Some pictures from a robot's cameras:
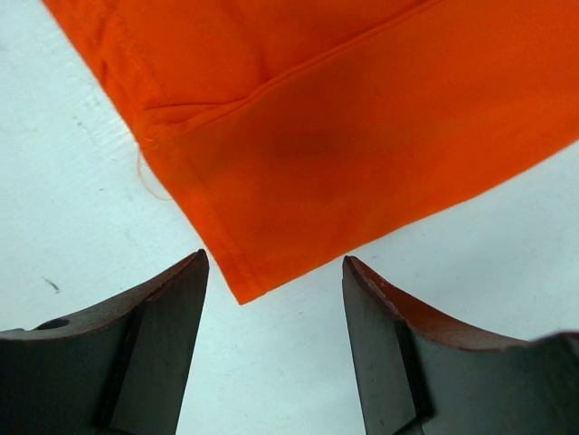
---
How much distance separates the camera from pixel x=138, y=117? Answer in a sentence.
Its depth is about 17.9 centimetres.

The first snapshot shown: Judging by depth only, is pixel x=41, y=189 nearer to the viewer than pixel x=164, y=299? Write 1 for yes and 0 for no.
0

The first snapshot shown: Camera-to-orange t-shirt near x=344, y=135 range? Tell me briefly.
About 19.3 centimetres from the camera.

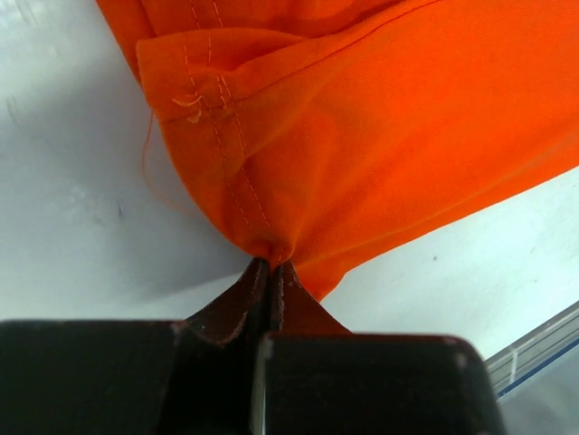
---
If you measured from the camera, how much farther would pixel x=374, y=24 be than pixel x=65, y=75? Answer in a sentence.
Depth difference is 2.2 centimetres.

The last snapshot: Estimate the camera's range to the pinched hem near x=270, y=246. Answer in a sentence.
It's roughly 13.6 centimetres from the lens.

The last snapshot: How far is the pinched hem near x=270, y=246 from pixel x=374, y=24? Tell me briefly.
roughly 8.5 centimetres

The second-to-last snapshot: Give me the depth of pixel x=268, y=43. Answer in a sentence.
Its depth is about 17.7 centimetres.

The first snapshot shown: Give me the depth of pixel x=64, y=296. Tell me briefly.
Close to 23.0 centimetres.

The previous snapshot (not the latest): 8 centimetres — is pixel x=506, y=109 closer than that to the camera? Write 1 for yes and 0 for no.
0

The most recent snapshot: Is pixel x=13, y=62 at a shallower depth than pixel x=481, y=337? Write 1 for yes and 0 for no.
1

